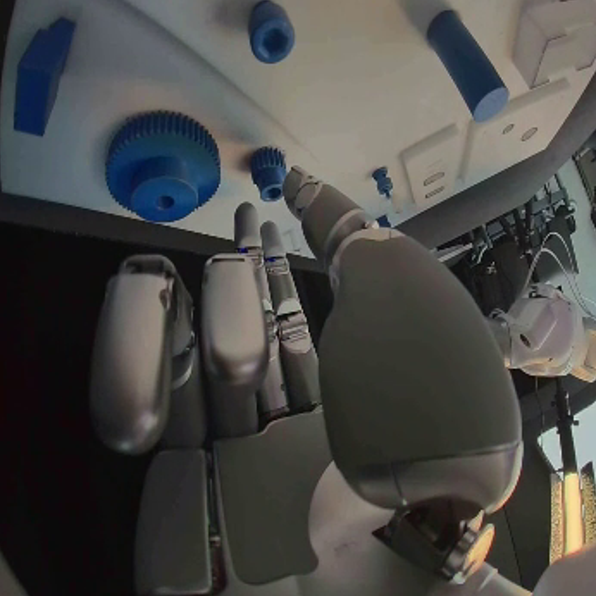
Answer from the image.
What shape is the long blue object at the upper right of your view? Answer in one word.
Cylinder
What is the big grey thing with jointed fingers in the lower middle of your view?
A robot hand
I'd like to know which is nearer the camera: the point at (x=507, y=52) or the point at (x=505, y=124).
point at (x=507, y=52)
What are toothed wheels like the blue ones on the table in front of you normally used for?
They mesh with other toothed parts to pass on rotation in a machine.
